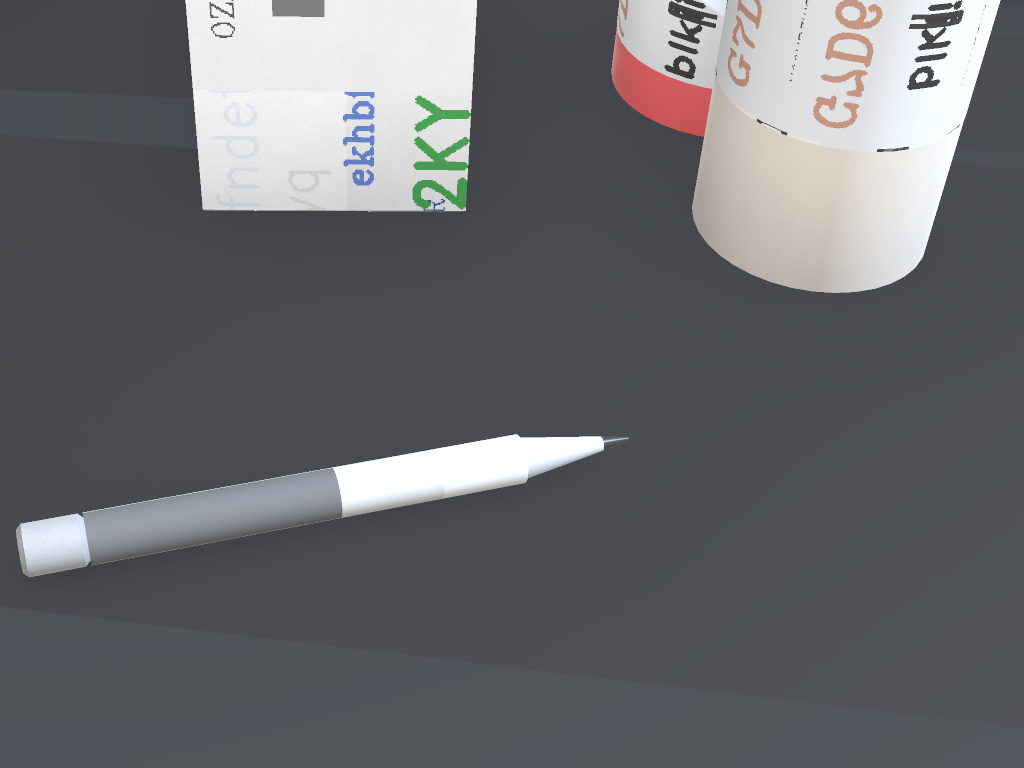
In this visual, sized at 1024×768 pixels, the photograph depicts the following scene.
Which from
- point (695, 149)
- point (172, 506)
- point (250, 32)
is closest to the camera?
point (172, 506)

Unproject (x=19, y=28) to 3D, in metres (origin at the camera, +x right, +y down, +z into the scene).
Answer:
(-0.142, -0.102, 0.438)

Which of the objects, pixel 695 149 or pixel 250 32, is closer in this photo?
pixel 250 32

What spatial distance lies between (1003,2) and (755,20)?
0.630ft

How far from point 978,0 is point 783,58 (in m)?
0.04

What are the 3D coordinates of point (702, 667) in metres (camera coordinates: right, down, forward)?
(0.035, 0.052, 0.278)

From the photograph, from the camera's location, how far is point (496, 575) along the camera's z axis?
292 millimetres

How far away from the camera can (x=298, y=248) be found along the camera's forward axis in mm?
367

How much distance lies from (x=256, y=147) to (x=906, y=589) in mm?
182

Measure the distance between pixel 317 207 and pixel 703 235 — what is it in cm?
9.7

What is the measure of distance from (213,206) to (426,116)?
0.06 metres

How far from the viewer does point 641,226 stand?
38.3 cm

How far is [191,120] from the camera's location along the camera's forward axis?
40.7cm

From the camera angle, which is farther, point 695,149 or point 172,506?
point 695,149

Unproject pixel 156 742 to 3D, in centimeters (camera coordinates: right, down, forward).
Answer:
(-6.0, 6.1, 25.8)

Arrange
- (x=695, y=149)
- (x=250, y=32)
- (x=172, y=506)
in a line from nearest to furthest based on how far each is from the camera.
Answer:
(x=172, y=506)
(x=250, y=32)
(x=695, y=149)

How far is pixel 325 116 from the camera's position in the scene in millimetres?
360

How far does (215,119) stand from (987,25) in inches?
6.96

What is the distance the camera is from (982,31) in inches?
13.11

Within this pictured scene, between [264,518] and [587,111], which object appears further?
[587,111]

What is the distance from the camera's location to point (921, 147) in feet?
1.13

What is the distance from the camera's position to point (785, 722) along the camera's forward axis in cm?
27.0

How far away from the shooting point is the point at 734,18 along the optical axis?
345 mm
